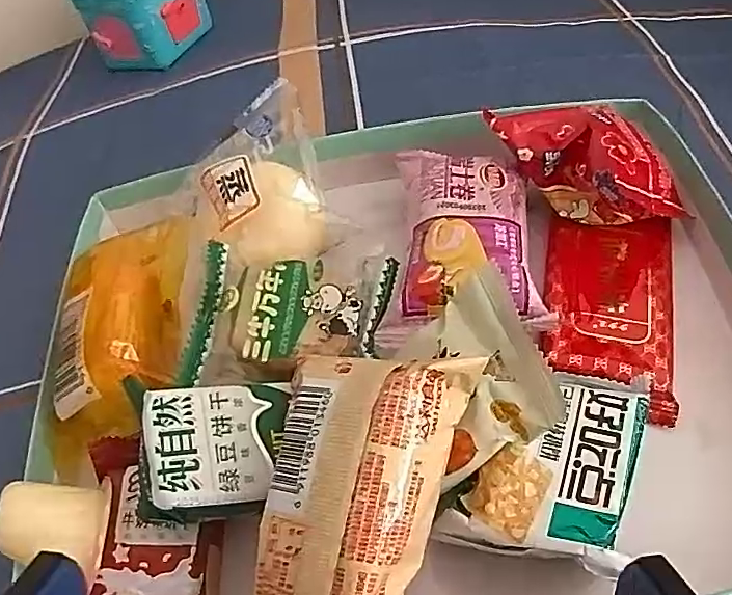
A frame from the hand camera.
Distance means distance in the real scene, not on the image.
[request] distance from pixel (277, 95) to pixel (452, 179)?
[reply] 3.7 in
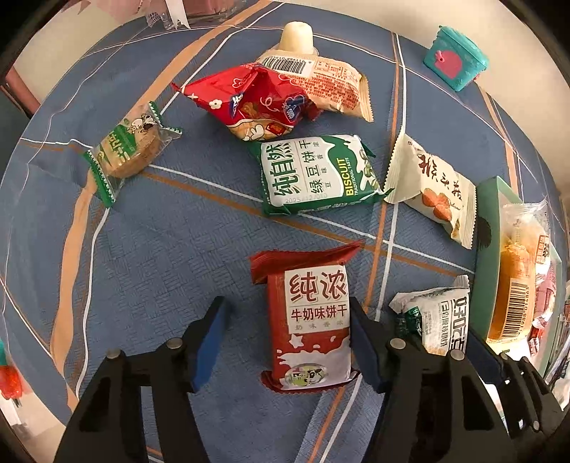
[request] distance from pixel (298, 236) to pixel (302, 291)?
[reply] 1.5 in
